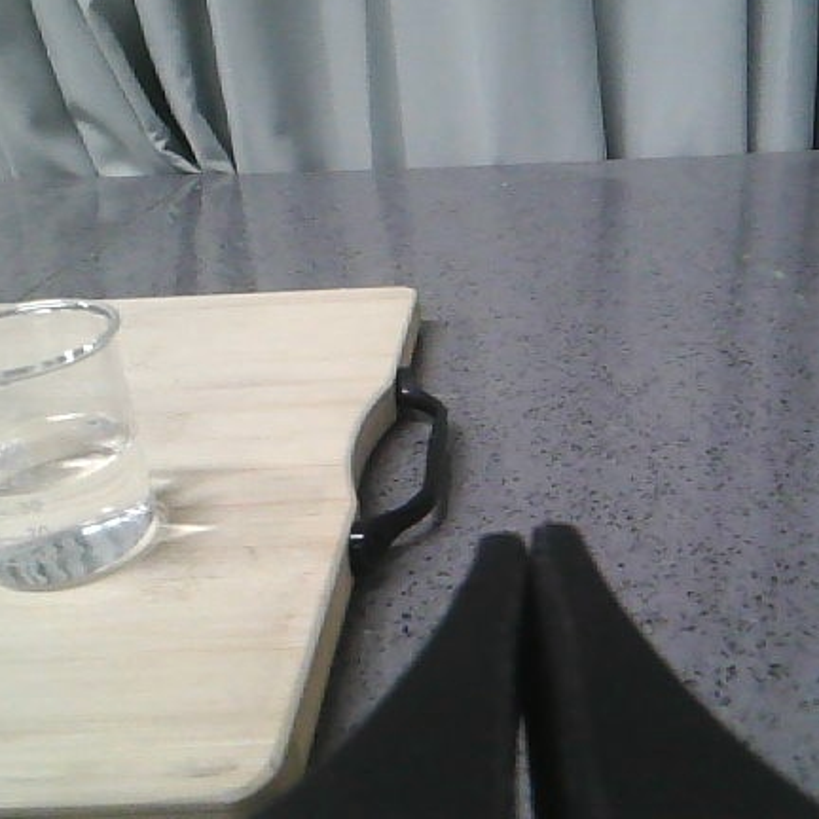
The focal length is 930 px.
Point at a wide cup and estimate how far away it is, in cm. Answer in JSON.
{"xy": [31, 421], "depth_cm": 22.2}
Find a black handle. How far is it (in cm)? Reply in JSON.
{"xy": [372, 533], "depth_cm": 26.2}
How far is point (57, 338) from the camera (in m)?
0.250
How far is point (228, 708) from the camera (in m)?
0.198
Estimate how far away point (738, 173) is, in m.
0.677
